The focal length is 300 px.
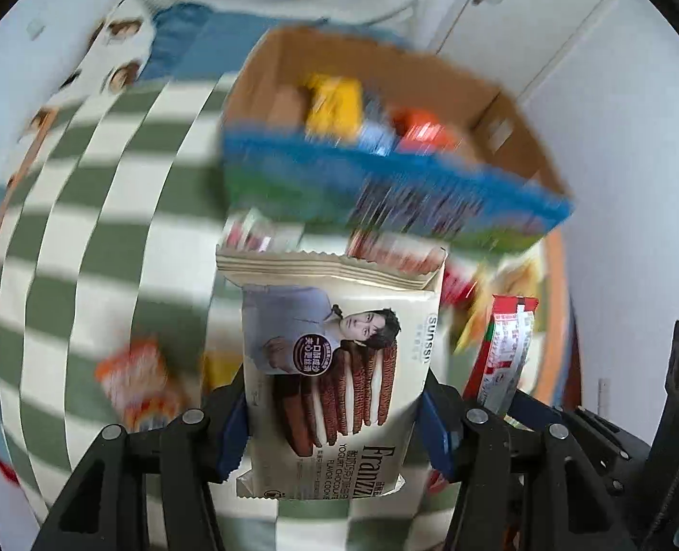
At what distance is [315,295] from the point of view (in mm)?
82

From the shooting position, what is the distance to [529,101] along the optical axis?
1582 mm

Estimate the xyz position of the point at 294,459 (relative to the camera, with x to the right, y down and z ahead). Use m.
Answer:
(-0.015, 0.064, 0.087)

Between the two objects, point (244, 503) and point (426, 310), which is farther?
point (244, 503)

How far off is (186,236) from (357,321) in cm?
23.4

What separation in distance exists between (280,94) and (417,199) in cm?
24.8

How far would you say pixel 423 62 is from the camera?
0.31 m

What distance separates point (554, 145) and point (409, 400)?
2.20m

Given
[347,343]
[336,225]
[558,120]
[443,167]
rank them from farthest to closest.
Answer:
[558,120], [336,225], [443,167], [347,343]

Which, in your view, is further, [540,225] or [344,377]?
[540,225]

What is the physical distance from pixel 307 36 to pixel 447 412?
40.4 cm

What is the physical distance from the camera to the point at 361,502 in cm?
22.9

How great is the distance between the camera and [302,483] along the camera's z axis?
0.292 ft

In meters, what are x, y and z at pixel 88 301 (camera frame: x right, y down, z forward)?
(-0.248, 0.024, 0.213)

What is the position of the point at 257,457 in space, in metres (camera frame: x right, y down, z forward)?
(-0.028, 0.064, 0.086)

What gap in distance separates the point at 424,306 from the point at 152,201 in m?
0.29

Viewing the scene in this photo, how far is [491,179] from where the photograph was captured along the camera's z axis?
0.658 feet

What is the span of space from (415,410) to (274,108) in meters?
0.36

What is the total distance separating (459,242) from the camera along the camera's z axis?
0.29m

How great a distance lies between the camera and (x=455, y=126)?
0.39 m

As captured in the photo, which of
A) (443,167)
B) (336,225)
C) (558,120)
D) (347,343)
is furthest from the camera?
(558,120)

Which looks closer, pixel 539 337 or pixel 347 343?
pixel 347 343

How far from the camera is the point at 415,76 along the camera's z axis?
33.0cm
